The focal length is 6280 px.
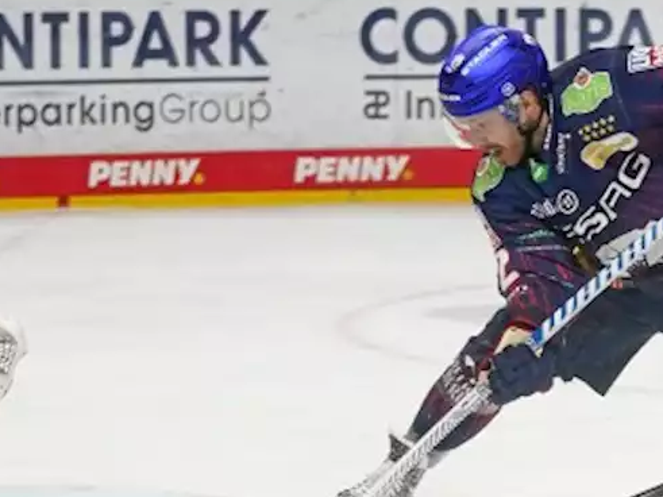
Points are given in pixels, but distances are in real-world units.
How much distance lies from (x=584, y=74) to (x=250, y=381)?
391cm

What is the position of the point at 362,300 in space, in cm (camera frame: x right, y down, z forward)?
(7, 12, 1505)

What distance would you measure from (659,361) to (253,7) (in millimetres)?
5686

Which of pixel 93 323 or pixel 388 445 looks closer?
pixel 388 445

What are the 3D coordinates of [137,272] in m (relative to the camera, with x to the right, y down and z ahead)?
(-0.49, 0.06, 15.95)

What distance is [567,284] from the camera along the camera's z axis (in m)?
9.22

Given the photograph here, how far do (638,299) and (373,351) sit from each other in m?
4.31

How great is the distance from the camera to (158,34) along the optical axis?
1867 cm

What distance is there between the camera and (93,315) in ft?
47.6

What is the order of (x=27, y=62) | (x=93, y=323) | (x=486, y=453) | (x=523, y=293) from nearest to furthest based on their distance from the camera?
(x=523, y=293)
(x=486, y=453)
(x=93, y=323)
(x=27, y=62)

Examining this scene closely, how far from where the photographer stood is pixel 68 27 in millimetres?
18588

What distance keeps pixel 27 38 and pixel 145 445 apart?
7.21 metres

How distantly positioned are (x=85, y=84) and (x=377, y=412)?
6556 mm

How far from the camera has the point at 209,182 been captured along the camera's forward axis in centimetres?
1886

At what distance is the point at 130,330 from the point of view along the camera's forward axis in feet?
46.2

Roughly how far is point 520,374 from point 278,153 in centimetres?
998

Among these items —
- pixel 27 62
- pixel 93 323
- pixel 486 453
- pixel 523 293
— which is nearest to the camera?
pixel 523 293

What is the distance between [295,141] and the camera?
62.3 feet

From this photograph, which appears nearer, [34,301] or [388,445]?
[388,445]

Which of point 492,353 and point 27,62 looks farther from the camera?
point 27,62

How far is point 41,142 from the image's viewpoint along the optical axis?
1862cm

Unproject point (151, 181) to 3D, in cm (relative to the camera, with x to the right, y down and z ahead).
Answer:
(-54, -20, 1876)

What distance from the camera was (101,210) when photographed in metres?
18.5
